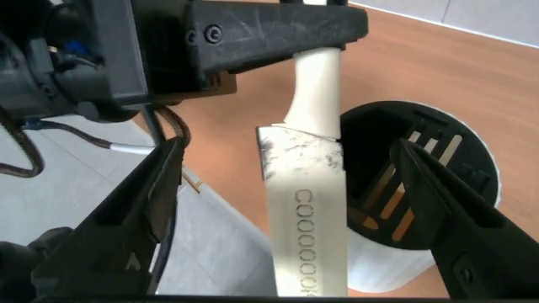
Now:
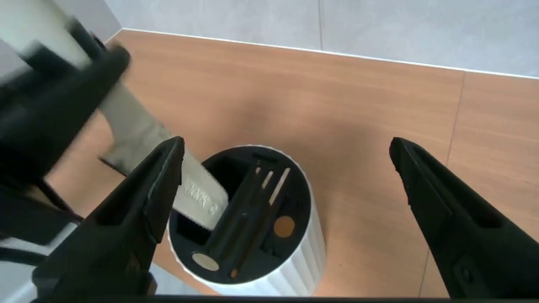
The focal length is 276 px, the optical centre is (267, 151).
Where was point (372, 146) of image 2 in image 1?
[495, 139]
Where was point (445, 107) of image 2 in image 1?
out of view
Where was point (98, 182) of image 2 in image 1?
[184, 119]
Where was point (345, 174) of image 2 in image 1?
hidden
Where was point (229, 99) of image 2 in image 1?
hidden
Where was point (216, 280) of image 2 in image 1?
[374, 240]
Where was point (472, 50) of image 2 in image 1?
out of view
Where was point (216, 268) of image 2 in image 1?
[372, 226]
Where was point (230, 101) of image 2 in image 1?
hidden
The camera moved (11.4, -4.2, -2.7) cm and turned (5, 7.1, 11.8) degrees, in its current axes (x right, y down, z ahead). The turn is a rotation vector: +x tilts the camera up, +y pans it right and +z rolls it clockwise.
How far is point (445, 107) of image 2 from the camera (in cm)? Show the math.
In image 1: out of view, so can't triangulate
Estimated depth ~ 54.1 cm
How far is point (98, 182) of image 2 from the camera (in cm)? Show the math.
In image 1: (184, 119)
Lens distortion: small
Corrected for the turn = (184, 119) rotated by (-5, -7.1, -11.8) degrees = (143, 164)
Parallax in x = 143 - 98 = 45 px
Pixels from centre = 143 - 267 = -124 px
Depth = (focal length * move right - pixels from centre * move ahead) / parallax = (276 * 11.4 - (-124) * (-2.7)) / 45 = (3146.4 - 334.8) / 45 = 2811.6 / 45 = 62.5 cm
